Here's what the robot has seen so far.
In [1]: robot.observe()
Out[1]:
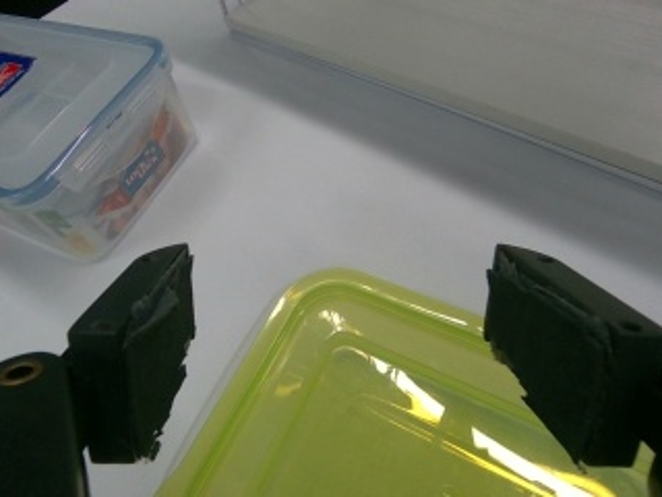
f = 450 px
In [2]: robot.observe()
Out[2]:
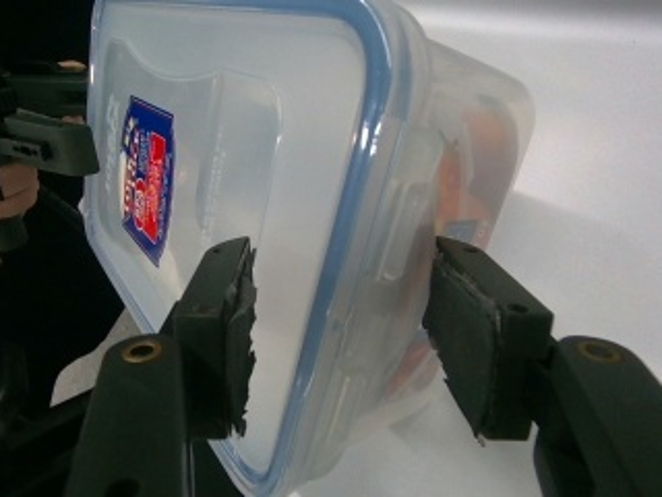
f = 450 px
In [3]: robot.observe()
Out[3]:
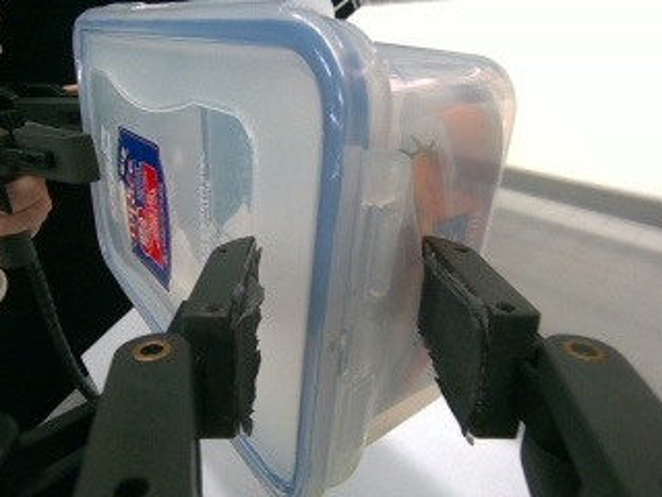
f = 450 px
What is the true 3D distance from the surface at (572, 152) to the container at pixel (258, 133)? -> 0.412 m
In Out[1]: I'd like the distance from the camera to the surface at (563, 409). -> 0.080 m
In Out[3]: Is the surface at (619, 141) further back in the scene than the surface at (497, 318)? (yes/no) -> Yes
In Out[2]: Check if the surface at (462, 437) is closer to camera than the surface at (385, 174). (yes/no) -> No
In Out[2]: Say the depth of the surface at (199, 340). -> 0.067 m
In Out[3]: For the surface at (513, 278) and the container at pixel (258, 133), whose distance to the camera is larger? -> The surface at (513, 278)
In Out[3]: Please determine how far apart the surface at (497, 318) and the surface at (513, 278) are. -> 0.332 m
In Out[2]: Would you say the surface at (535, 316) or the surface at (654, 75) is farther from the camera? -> The surface at (654, 75)
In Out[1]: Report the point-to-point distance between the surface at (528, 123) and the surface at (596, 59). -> 0.061 m
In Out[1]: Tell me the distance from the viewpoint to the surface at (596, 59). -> 0.264 m
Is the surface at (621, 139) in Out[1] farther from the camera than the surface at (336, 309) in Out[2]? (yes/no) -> Yes
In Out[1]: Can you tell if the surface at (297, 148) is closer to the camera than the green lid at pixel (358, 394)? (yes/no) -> No
